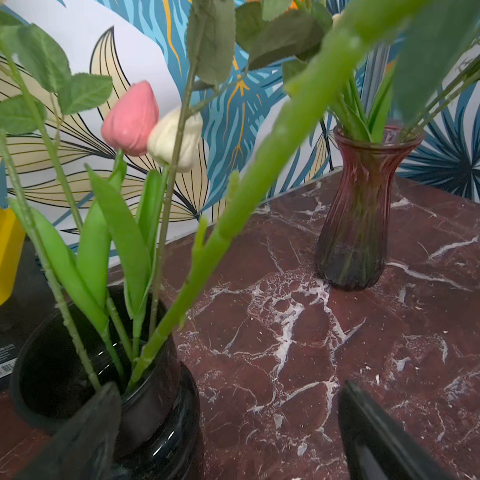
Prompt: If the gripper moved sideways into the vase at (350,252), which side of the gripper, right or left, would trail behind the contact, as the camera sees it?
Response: left

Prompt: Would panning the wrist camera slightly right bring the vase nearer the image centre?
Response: yes

